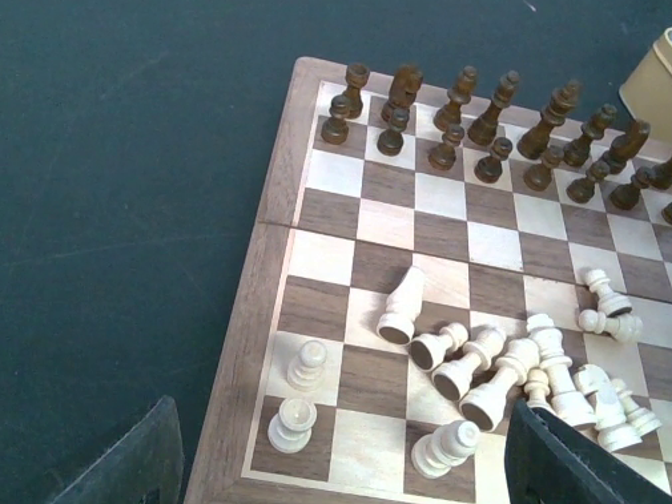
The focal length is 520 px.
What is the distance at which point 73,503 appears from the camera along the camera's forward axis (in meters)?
0.060

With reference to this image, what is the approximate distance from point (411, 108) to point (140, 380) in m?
0.229

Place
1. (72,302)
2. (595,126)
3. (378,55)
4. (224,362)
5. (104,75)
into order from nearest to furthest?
(224,362) → (72,302) → (595,126) → (104,75) → (378,55)

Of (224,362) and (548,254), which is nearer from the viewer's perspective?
(224,362)

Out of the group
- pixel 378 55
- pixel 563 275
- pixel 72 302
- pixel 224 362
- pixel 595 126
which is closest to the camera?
pixel 224 362

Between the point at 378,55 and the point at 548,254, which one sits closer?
the point at 548,254

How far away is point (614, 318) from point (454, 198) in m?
0.104

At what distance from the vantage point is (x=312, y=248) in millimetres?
261

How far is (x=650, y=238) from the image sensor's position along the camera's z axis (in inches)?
12.22

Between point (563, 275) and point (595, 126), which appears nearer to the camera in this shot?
point (563, 275)

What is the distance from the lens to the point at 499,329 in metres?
0.243

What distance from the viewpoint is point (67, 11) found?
36.7 centimetres

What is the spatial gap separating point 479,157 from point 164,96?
20.4cm

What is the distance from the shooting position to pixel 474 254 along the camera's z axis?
27.8 centimetres

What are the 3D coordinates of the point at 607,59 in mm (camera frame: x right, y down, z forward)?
(246, -175, 467)

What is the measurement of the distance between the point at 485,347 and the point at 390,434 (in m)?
0.058

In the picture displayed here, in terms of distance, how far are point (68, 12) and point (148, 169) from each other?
0.158m

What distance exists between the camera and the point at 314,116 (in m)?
0.316

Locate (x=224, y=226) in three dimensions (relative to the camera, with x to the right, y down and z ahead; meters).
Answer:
(-0.062, -0.014, 0.289)

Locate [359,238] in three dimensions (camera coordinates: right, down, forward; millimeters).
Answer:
(12, -7, 270)

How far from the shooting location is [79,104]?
0.320 m

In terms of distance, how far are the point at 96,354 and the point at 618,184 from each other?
1.051ft

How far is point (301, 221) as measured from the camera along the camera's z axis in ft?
0.882
